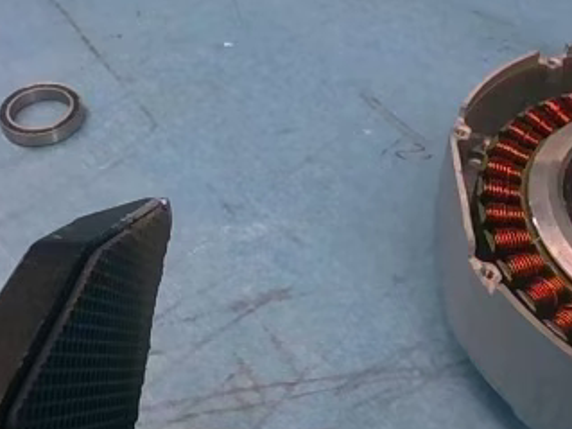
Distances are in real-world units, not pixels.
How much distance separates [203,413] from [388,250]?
5.5 cm

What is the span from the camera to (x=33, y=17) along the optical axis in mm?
218

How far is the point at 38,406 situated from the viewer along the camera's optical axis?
2.64 inches

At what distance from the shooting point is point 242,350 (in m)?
0.148

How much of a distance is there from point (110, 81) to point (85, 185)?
38mm

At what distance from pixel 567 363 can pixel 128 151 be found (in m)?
0.117

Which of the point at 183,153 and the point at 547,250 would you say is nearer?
the point at 547,250

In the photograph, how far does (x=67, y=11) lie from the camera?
221 mm

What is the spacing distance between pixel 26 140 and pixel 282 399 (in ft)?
0.309

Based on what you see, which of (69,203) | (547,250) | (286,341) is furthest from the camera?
(69,203)

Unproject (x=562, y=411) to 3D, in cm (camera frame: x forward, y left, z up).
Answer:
(12.1, -4.7, -3.3)

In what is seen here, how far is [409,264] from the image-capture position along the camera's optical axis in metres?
0.162

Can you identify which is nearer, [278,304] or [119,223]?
[119,223]

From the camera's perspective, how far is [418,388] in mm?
143

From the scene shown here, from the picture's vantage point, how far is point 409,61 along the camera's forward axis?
0.680 ft

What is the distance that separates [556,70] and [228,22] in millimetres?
104

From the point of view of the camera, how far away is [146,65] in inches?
8.05

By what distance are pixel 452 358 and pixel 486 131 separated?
4.8 centimetres

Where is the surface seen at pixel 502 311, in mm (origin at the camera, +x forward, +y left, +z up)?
(120, -37, -16)

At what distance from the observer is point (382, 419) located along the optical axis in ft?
0.458

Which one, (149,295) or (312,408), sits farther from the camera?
(312,408)

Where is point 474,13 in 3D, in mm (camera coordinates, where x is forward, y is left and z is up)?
(223, -62, 65)

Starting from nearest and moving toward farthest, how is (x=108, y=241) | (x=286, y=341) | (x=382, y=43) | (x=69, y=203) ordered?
1. (x=108, y=241)
2. (x=286, y=341)
3. (x=69, y=203)
4. (x=382, y=43)
